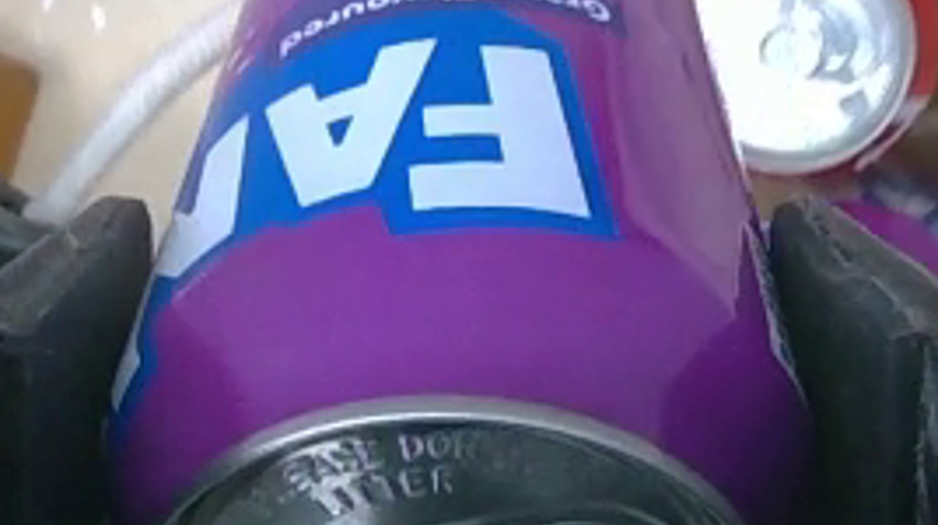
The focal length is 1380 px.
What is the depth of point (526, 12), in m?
0.138
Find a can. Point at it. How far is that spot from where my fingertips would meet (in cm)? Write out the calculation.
Where the fingertips would meet: pixel (464, 231), depth ≈ 15.0 cm
Can: pixel (463, 425), depth ≈ 9.8 cm
Ahead = object depth - fingertip depth = 9.8 - 15.0 = -5.2 cm
Right of the fingertips ≈ 0.0 cm
Down from the fingertips ≈ 0.8 cm
Distance = √(ahead² + right² + down²) = √((-5.2)² + 0.0² + 0.8²) = 5.3 cm
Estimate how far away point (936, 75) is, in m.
0.300
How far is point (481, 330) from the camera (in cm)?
10.2
